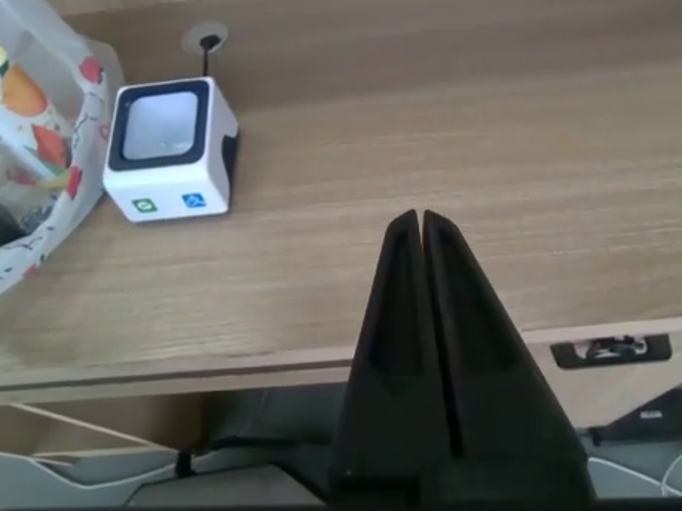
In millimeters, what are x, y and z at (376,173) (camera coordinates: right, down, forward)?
(33, -75, 441)

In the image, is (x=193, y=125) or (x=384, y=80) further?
(x=384, y=80)

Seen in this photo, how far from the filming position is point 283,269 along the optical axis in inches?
16.02

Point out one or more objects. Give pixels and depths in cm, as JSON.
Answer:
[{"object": "scanner", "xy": [170, 150], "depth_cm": 41.1}, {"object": "drawer lock", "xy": [614, 348], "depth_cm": 41.1}]

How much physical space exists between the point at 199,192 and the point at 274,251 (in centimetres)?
8.0

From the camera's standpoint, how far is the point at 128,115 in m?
0.433

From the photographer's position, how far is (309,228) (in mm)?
422

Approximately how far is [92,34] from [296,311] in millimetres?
448

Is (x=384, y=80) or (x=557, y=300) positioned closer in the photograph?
(x=557, y=300)

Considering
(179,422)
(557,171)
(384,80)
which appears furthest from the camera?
(179,422)

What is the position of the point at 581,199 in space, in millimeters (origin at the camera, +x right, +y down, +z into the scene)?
(206, -48, 401)

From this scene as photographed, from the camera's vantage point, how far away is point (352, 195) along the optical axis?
1.420 feet

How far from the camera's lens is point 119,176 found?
0.418m

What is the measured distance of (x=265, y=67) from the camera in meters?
0.526

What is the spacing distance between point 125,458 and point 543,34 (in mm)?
1094

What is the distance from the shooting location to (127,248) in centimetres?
43.7

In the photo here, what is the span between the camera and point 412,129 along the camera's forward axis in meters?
0.460

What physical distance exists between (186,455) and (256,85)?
806 mm
